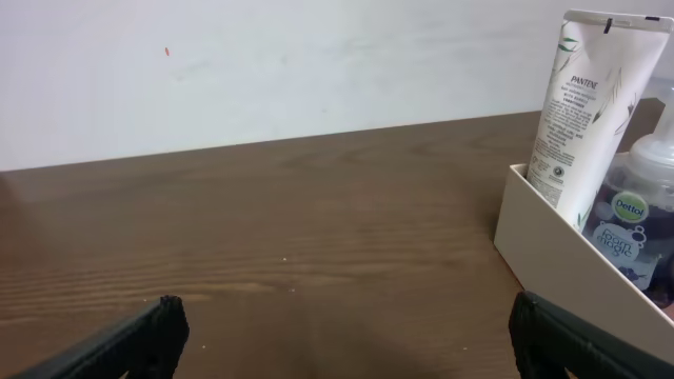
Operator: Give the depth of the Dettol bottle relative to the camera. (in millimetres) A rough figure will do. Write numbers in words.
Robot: Two hundred forty-two millimetres
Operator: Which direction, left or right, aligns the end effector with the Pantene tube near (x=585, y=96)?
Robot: Right
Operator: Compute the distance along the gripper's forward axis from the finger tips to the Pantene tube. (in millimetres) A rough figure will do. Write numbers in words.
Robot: One hundred fifty-one millimetres
